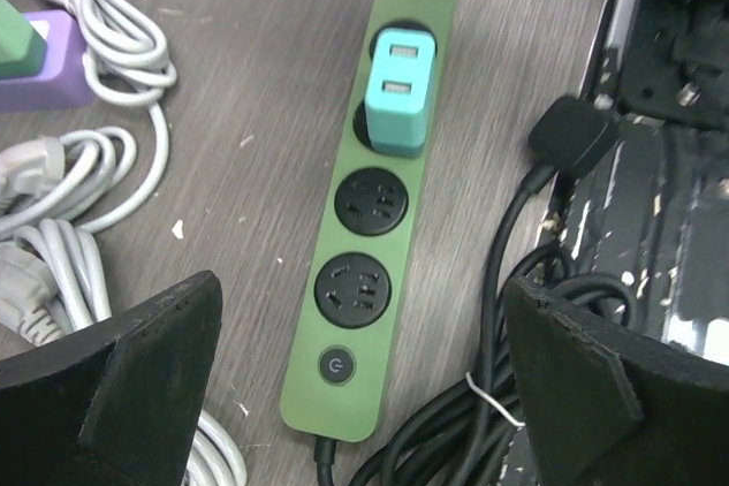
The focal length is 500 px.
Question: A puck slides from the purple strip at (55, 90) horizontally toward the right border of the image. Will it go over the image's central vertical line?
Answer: yes

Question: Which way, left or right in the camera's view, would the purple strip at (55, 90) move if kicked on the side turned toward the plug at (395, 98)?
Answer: left

